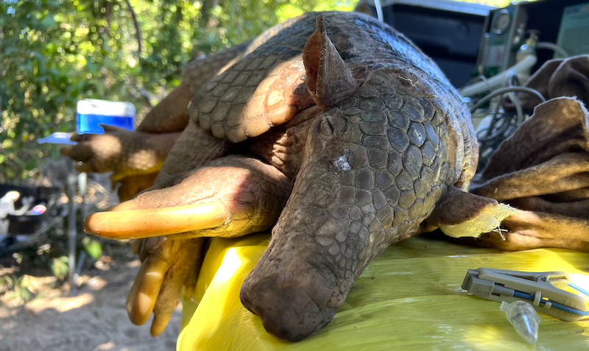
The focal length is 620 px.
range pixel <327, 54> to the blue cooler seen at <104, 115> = 1.75 meters.
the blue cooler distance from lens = 2.59 meters.
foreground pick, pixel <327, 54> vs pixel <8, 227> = Pixel <327, 54>.
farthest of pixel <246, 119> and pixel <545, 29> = Pixel <545, 29>.
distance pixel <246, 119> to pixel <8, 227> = 2.67 meters.
